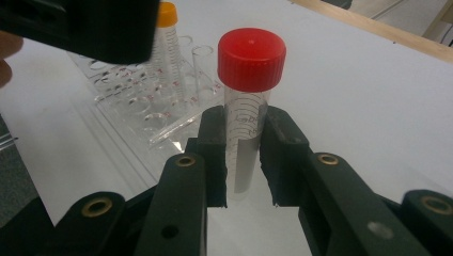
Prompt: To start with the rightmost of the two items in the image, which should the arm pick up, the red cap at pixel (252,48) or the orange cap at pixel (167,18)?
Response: the red cap

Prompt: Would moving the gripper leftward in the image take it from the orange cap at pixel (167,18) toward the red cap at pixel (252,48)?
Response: no

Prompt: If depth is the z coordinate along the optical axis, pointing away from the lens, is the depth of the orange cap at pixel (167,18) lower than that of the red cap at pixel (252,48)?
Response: no

